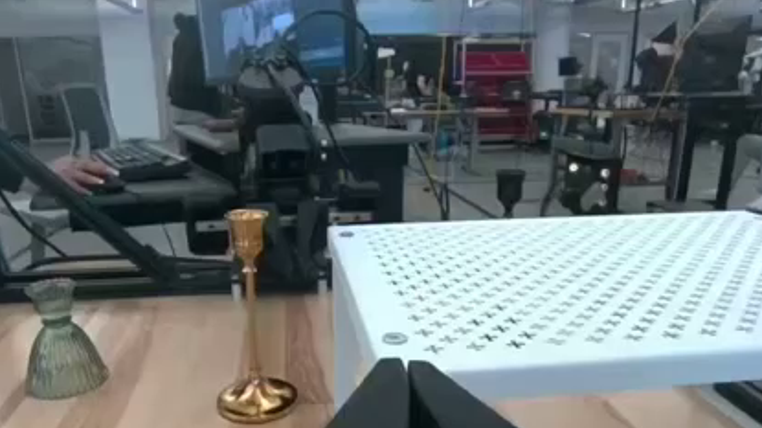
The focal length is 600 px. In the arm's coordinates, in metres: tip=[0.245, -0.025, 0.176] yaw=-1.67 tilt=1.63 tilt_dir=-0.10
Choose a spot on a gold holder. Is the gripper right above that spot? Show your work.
Gold holder: at (257, 399)
Where the gripper would land: below the image
Gap right in the image ≈ -0.087 m
Gap up in the image ≈ 0.336 m
Image right, in the arm's axes = (cos(yaw), sin(yaw)) = (cos(-1.67), sin(-1.67)) = (-0.099, -0.995)
Image up, in the arm's axes = (-sin(yaw), cos(yaw)) = (0.995, -0.099)
Move = gap right × image right + gap up × image up = -0.087 × (-0.099, -0.995) + 0.336 × (0.995, -0.099) = (0.343, 0.053) m
Target = tip + move = (0.245, -0.025) + (0.343, 0.053) = (0.588, 0.028) m
Distance to move = √(0.343² + 0.053²) = 0.347 m
Lined up (within 0.02 m)? 0.347 ≥ 0.02, so no
